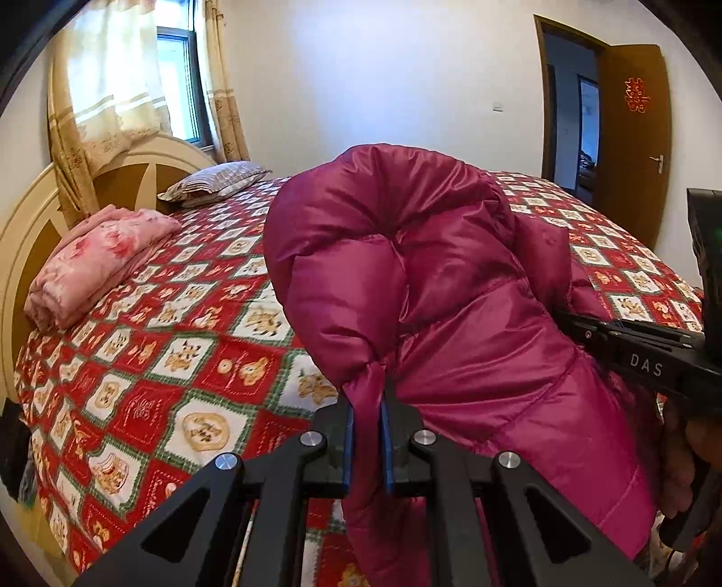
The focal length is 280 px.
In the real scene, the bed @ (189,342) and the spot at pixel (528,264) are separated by 15.6 inches, point to point.
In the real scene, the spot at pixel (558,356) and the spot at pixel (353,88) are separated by 93.9 inches, point to point.
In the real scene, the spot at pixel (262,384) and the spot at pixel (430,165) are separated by 9.9 inches, point to point.
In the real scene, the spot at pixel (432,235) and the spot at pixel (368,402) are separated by 3.8 inches, point to point.
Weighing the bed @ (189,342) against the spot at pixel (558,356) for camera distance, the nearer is the spot at pixel (558,356).
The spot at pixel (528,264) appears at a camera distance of 7.0 inches.
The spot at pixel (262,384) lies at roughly 10.6 inches from the camera.
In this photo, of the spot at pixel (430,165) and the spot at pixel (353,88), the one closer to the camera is the spot at pixel (430,165).
